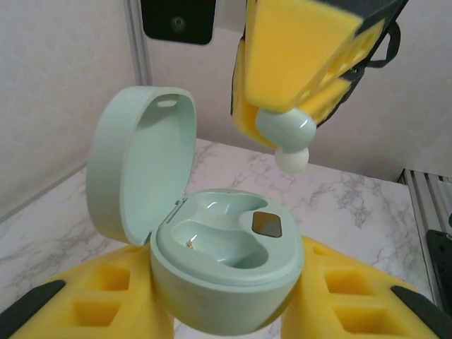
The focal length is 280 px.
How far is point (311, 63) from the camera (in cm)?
8.4
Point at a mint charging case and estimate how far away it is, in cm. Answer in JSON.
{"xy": [227, 247], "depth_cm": 7.5}
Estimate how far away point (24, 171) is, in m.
0.552
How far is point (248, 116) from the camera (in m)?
0.098
